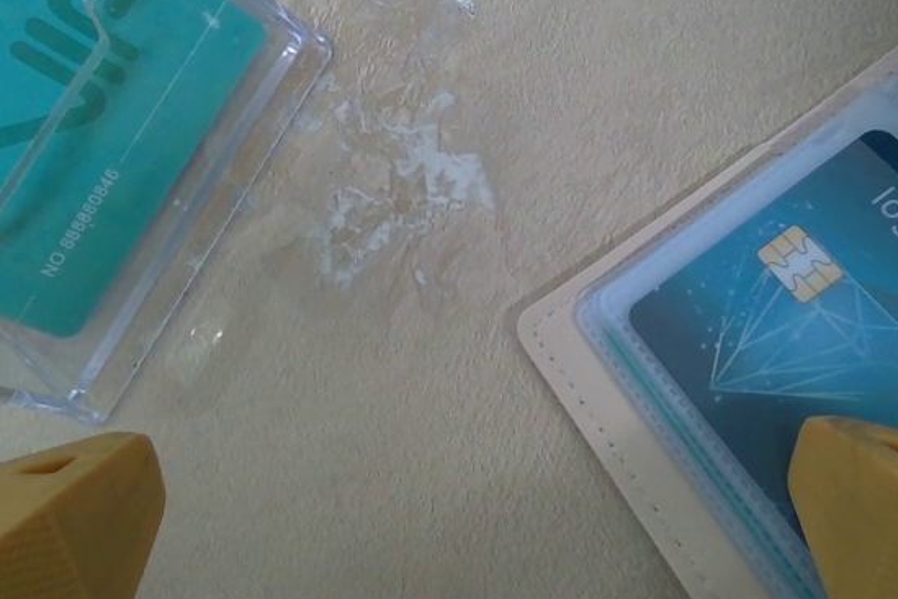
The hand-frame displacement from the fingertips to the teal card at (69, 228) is 9 cm to the left, 1 cm up and 5 cm forward.
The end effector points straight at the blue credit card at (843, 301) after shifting 6 cm to the right and 2 cm up.
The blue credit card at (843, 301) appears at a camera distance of 10 cm.
